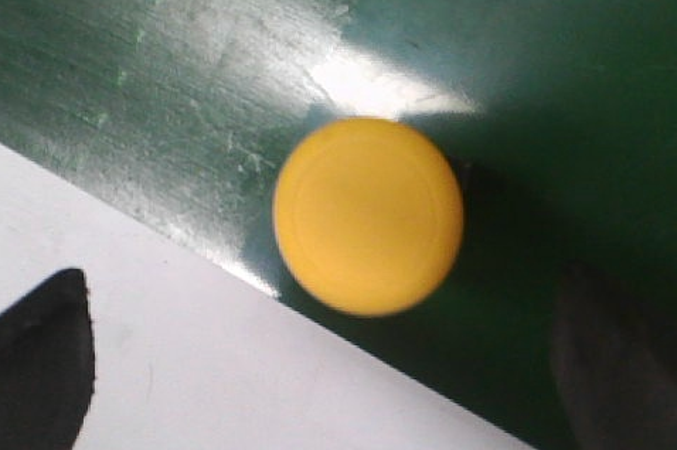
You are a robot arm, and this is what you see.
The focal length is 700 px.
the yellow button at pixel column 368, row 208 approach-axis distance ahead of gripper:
2 centimeters
